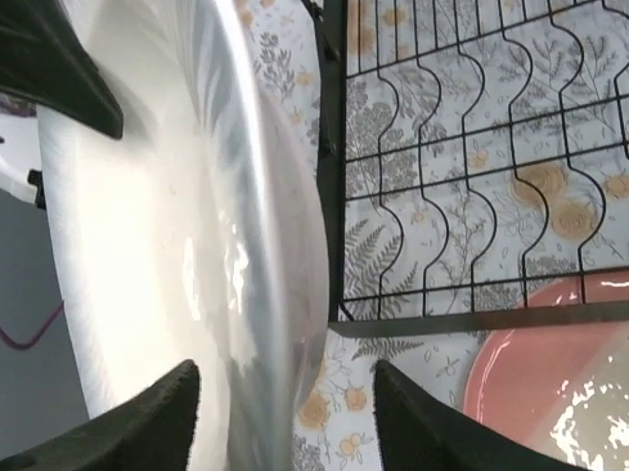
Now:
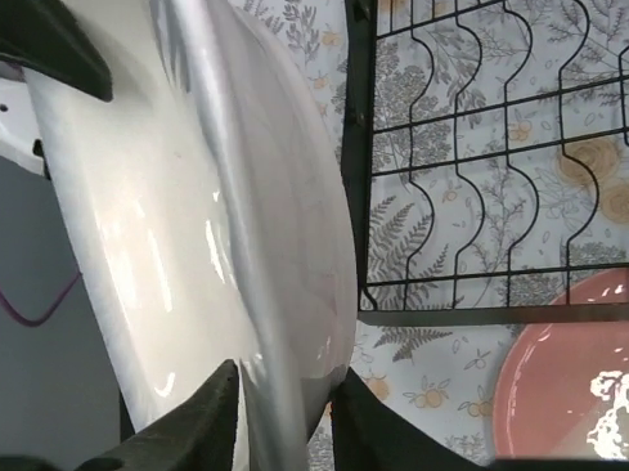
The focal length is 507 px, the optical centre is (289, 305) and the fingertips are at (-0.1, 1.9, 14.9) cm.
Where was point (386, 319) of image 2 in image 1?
[362, 330]
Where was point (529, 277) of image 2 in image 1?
[491, 289]
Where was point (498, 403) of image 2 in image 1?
[467, 406]
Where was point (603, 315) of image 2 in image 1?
[557, 318]
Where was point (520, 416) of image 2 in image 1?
[488, 418]
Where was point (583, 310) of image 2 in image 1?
[539, 313]
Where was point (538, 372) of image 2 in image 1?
[502, 376]
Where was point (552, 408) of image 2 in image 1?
[517, 409]
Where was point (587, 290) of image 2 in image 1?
[543, 297]
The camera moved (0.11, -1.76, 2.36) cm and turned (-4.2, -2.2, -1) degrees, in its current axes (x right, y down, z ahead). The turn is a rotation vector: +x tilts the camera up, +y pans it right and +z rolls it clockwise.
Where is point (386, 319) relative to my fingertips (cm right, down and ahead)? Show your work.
Match in image 1: (362, 330)
Lens distortion: small
With the camera's turn undone = (362, 330) rotated by (4.2, 2.2, 1) degrees = (382, 294)
Parallax in y = 294 − 319 = -25 px
Pixels from centre = 294 − 305 = -11 px
Depth = (focal length × move down − pixels from centre × move ahead) ÷ parallax = (507 × (-1.76) − (-11) × 2.36) ÷ (-25) = (-892.32 − (-25.96)) ÷ (-25) = -866.36 ÷ (-25) = 34.7 cm
Right of the camera = (x − centre x) × depth ÷ focal length = (386 − 289) × 34.7 ÷ 507 = 6.6 cm
Down from the camera = (y − centre y) × depth ÷ focal length = (319 − 305) × 34.7 ÷ 507 = 1.0 cm
Offset = (right, down, depth) − fingertips = (6.6, 1.0, 34.7) − (-0.1, 1.9, 14.9) = (6.7, -0.9, 19.8) cm
Between the fingers? no
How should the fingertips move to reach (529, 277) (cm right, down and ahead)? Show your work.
Match in image 1: (491, 289)
Lens distortion: small
With the camera's turn undone = (491, 289) rotated by (4.2, 2.2, 1) degrees = (516, 255)
Parallax in y = 255 − 277 = -22 px
Pixels from centre = 255 − 305 = -50 px
Depth = (focal length × move down − pixels from centre × move ahead) ÷ parallax = (507 × (-1.76) − (-50) × 2.36) ÷ (-22) = (-892.32 − (-118)) ÷ (-22) = -774.32 ÷ (-22) = 35.2 cm
Right of the camera = (x − centre x) × depth ÷ focal length = (529 − 289) × 35.2 ÷ 507 = 16.7 cm
Down from the camera = (y − centre y) × depth ÷ focal length = (277 − 305) × 35.2 ÷ 507 = -1.9 cm
Offset = (right, down, depth) − fingertips = (16.7, -1.9, 35.2) − (-0.1, 1.9, 14.9) = (16.8, -3.8, 20.3) cm
Between the fingers? no
